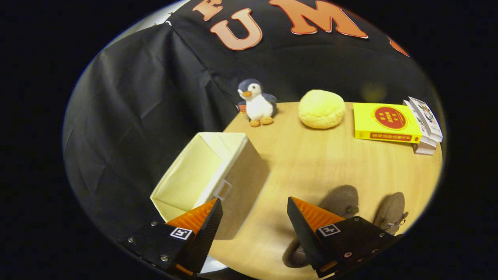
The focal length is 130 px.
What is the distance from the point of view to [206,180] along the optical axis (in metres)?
0.40

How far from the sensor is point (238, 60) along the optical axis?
647 mm

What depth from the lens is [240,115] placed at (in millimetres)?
700

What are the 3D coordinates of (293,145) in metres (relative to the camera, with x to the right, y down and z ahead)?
(0.145, 0.021, 0.415)

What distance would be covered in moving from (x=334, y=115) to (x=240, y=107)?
1.288ft

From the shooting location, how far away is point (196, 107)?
2.742ft

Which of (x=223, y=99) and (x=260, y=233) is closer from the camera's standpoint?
(x=260, y=233)

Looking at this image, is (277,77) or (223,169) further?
(277,77)

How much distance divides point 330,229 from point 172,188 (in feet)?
1.25

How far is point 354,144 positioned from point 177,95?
37.36 inches

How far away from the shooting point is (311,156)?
0.36m

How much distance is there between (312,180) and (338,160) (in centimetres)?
10.2

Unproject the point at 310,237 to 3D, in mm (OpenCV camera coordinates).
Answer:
(42, 77, 59)

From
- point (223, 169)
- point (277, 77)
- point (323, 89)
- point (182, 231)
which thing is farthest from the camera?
point (277, 77)

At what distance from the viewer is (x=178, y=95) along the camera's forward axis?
728mm

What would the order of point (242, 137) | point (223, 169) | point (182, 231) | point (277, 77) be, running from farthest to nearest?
point (277, 77) → point (242, 137) → point (223, 169) → point (182, 231)

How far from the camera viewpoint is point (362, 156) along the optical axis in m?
0.27

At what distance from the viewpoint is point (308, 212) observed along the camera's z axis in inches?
3.69

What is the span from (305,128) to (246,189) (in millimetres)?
322

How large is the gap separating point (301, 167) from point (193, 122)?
75.3cm

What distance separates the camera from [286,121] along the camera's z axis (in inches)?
20.48

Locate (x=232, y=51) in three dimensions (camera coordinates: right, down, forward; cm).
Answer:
(-10.3, -59.3, 60.4)

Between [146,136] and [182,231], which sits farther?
[146,136]
